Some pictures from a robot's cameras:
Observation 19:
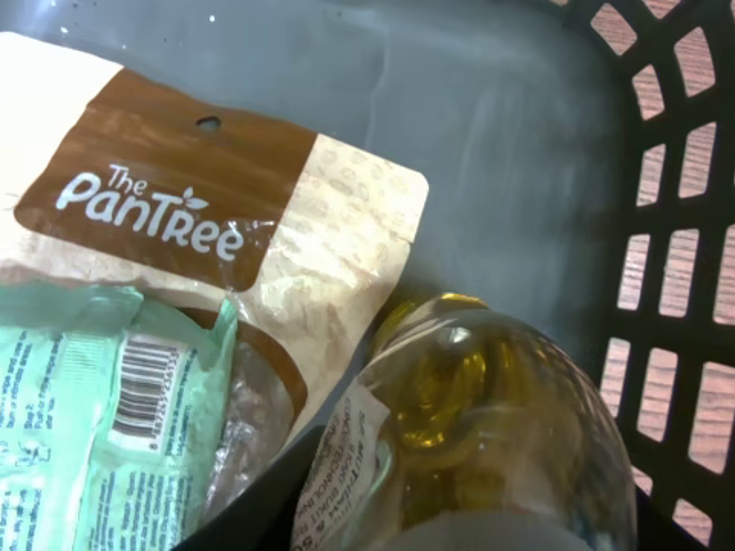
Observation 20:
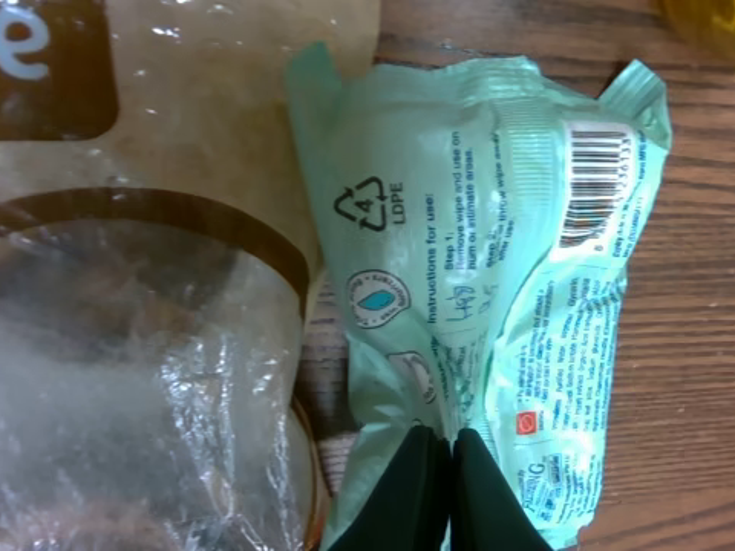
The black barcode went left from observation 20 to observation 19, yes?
Yes

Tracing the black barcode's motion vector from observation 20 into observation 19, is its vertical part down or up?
Down

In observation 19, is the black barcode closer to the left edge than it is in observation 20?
Yes

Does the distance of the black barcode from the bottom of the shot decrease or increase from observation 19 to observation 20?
Increase

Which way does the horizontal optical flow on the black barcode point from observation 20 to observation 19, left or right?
Left

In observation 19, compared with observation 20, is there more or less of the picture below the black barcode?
Less

